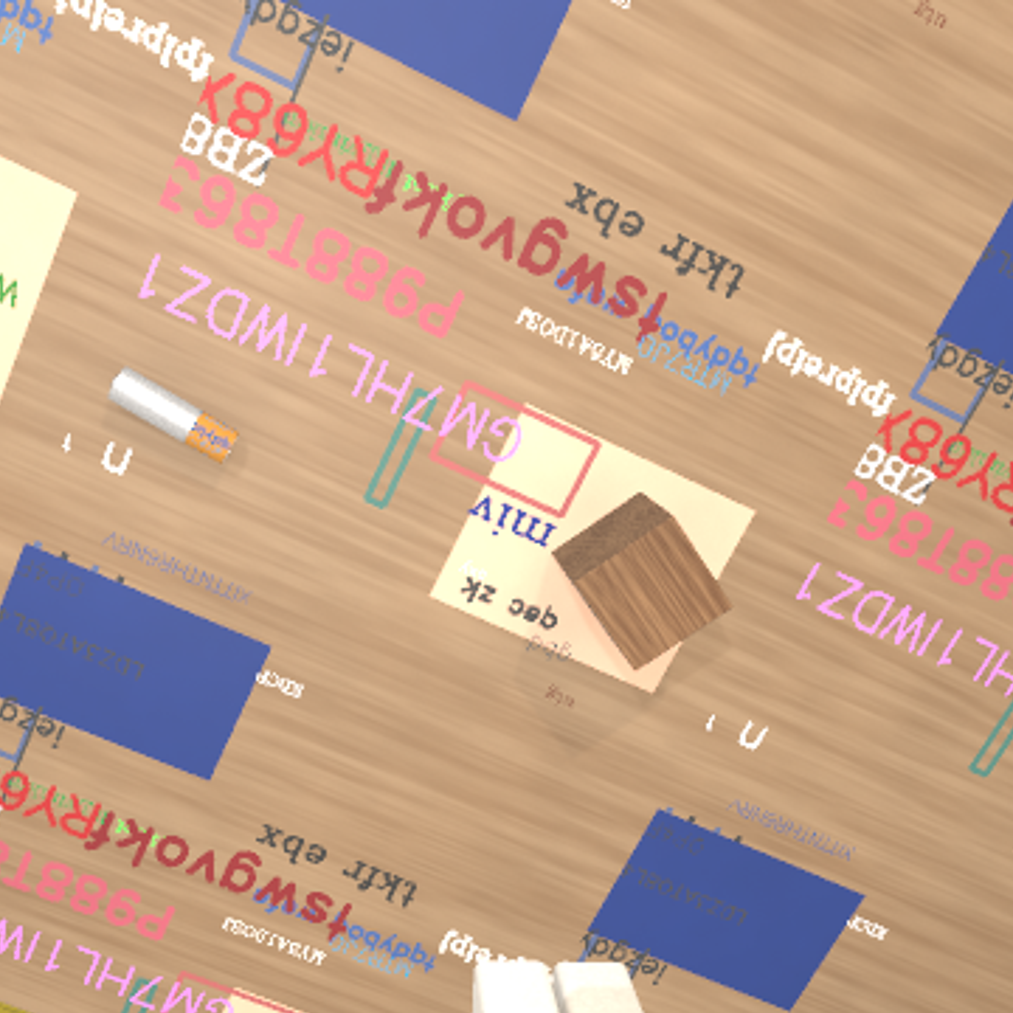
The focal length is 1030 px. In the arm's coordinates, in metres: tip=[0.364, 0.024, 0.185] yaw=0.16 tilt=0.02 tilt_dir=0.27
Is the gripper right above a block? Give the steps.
Block: pixel (642, 578)
Where the gripper would land: (412, 532)
Error right in the picture: about 0.083 m
Error up in the picture: about -0.005 m
Picture right, in the arm's axes = (cos(yaw), sin(yaw)) = (cos(0.16), sin(0.16)) = (0.987, 0.159)
Picture up, in the arm's axes = (-sin(yaw), cos(yaw)) = (-0.159, 0.987)
Move = error right * picture right + error up * picture up = 0.083 * (0.987, 0.159) + (-0.005) * (-0.159, 0.987) = (0.083, 0.008) m
Goal = tip + move = (0.364, 0.024) + (0.083, 0.008) = (0.447, 0.032) m
Length of the move = sqrt(0.083^2 + 0.008^2) = 0.083 m
Lined up (within 0.02 m)? 0.083 >= 0.02, so no
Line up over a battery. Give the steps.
Battery: pixel (173, 415)
Where the gripper would land: (412, 532)
Error right in the picture: about -0.093 m
Error up in the picture: about 0.049 m
Picture right, in the arm's axes = (cos(yaw), sin(yaw)) = (cos(0.16), sin(0.16)) = (0.987, 0.159)
Picture up, in the arm's axes = (-sin(yaw), cos(yaw)) = (-0.159, 0.987)
Move = error right * picture right + error up * picture up = -0.093 * (0.987, 0.159) + 0.049 * (-0.159, 0.987) = (-0.100, 0.034) m
Goal = tip + move = (0.364, 0.024) + (-0.100, 0.034) = (0.264, 0.058) m
Length of the move = sqrt((-0.100)^2 + 0.034^2) = 0.106 m
Lined up already (within 0.02 m)? 0.106 >= 0.02, so no
